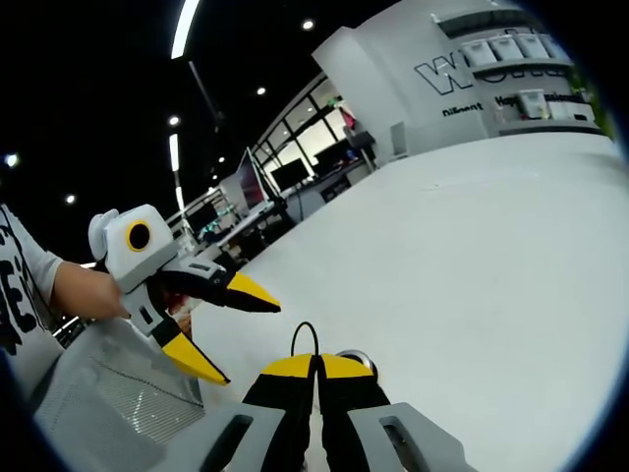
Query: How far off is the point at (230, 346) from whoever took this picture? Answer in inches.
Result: 10.4
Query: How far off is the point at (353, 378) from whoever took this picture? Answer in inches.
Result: 3.0
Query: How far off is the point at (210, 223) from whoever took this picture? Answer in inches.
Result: 116.9
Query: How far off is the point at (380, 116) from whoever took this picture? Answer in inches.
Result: 72.0
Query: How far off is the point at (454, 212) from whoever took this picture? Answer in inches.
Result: 10.7
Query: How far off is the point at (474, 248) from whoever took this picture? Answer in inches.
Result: 7.5
